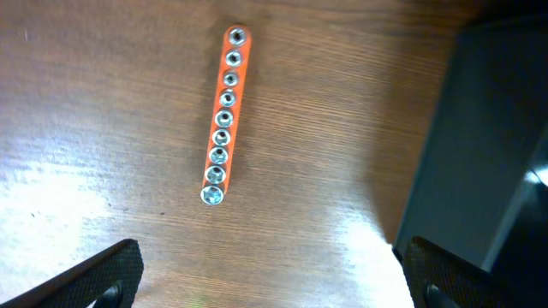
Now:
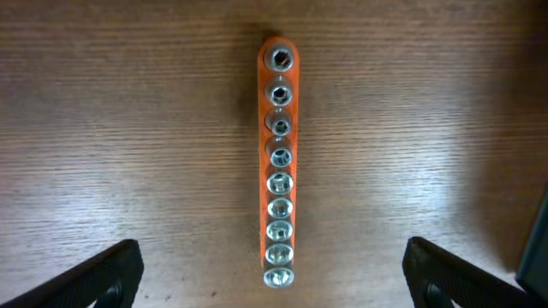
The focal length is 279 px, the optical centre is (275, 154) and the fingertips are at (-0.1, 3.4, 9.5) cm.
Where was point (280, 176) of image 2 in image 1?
[225, 114]
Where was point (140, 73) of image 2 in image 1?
[150, 30]
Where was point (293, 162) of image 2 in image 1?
[235, 106]
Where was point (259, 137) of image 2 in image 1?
[217, 87]
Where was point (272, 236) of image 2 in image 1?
[213, 159]
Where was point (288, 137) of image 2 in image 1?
[235, 89]
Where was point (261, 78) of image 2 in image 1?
[224, 47]
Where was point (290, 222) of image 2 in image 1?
[227, 151]
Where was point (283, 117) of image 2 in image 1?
[234, 74]
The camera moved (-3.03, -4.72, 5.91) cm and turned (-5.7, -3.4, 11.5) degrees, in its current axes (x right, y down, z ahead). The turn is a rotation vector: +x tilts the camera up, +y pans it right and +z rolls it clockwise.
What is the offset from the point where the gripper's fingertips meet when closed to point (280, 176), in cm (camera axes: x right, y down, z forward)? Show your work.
Same point in image 1: (225, 114)
Lens distortion: small
Corrected for the turn = (225, 114) rotated by (5.7, 3.4, -11.5) degrees = (231, 95)
Shift in y = 95 - 176 = -81 px
Pixels from centre = 95 - 154 = -59 px
Depth = (focal length · move down - pixels from centre · move ahead) / shift = (279 · (-4.72) - (-59) · 5.91) / (-81) = (-1316.88 - (-348.69)) / (-81) = -968.19 / (-81) = 12.0 cm
Right of the camera = (x - centre x) · depth / focal length = (280 - 275) · 12.0 / 279 = 0.2 cm
Down from the camera = (y - centre y) · depth / focal length = (176 - 154) · 12.0 / 279 = 0.9 cm
Offset = (right, down, depth) - fingertips = (0.2, 0.9, 12.0) - (-0.1, 3.4, 9.5) = (0.3, -2.5, 2.5) cm
Between the fingers? no
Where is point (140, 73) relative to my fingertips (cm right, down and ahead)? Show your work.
Same point in image 1: (150, 30)
Lens distortion: small
Corrected for the turn = (150, 30) rotated by (5.7, 3.4, -11.5) degrees = (139, 26)
Shift in y = 26 - 73 = -47 px
Pixels from centre = 26 - 154 = -128 px
Depth = (focal length · move down - pixels from centre · move ahead) / shift = (279 · (-4.72) - (-128) · 5.91) / (-47) = (-1316.88 - (-756.48)) / (-47) = -560.4 / (-47) = 11.9 cm
Right of the camera = (x - centre x) · depth / focal length = (140 - 275) · 11.9 / 279 = -5.8 cm
Down from the camera = (y - centre y) · depth / focal length = (73 - 154) · 11.9 / 279 = -3.5 cm
Offset = (right, down, depth) - fingertips = (-5.8, -3.5, 11.9) - (-0.1, 3.4, 9.5) = (-5.7, -6.9, 2.4) cm
Between the fingers? no
